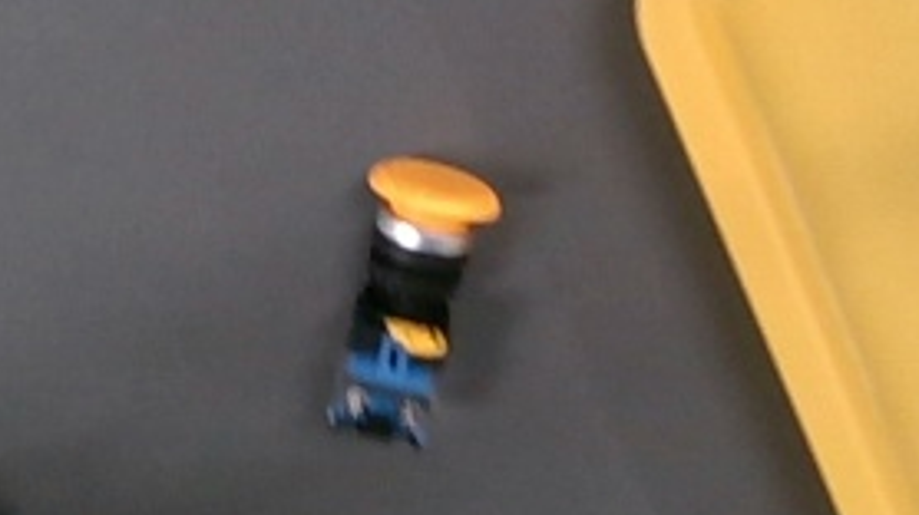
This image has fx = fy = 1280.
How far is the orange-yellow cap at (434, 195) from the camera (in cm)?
36.8
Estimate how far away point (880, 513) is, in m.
0.376
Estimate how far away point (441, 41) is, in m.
0.386
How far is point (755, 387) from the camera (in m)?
0.404
